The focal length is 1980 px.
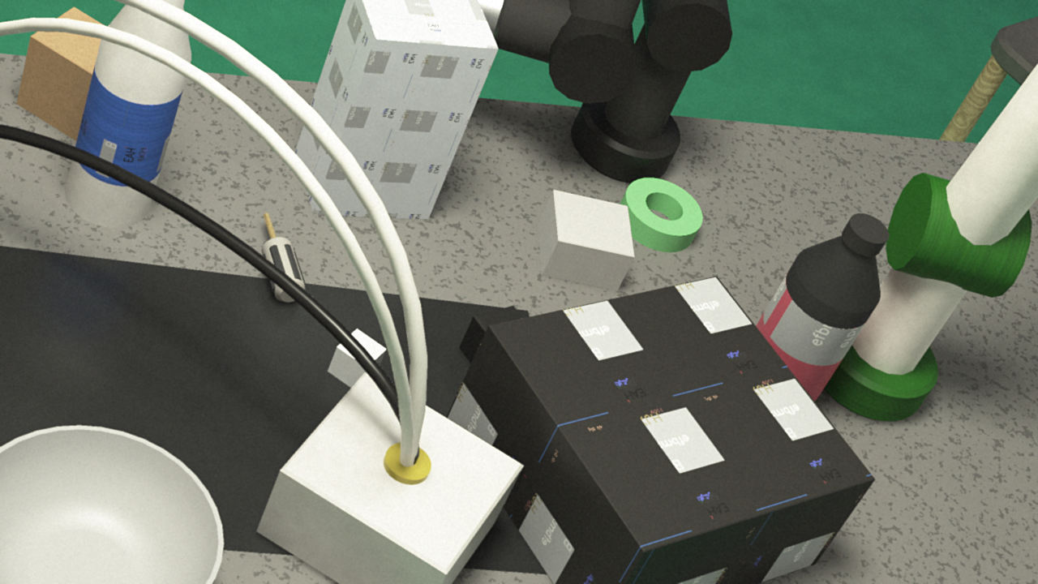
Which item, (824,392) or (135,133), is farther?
(824,392)

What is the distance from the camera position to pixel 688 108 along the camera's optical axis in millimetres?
2876

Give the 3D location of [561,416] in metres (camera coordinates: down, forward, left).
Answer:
(0.079, 1.257, -0.027)

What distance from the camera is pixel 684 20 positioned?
1.503 m

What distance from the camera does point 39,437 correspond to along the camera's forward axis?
1.175 metres

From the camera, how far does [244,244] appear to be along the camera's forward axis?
1.240 m

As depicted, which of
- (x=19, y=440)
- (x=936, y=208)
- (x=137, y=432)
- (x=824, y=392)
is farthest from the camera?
(x=824, y=392)

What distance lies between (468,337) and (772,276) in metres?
0.308

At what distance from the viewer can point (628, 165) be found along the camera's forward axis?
1.592m

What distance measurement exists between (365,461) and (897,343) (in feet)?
1.503

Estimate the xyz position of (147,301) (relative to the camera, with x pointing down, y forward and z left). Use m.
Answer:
(0.006, 1.343, 0.251)

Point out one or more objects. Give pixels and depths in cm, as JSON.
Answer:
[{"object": "box", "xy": [659, 442], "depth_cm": 127.0}]

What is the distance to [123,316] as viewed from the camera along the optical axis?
4.351 feet

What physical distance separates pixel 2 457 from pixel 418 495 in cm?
24.8

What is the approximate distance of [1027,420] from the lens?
1.565m

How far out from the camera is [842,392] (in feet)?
4.899

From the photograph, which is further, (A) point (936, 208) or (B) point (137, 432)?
(A) point (936, 208)

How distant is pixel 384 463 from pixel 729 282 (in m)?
0.439
